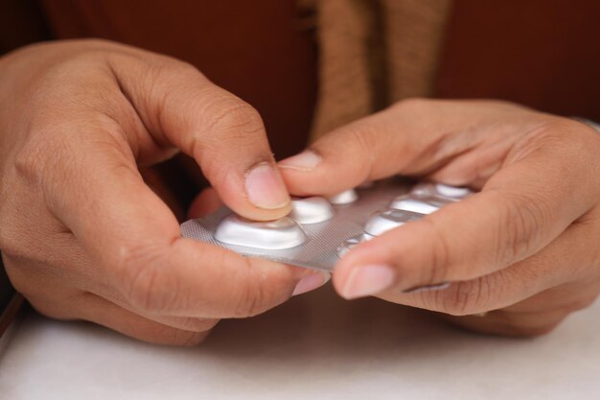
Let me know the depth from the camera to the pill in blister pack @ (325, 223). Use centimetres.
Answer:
27.7 centimetres
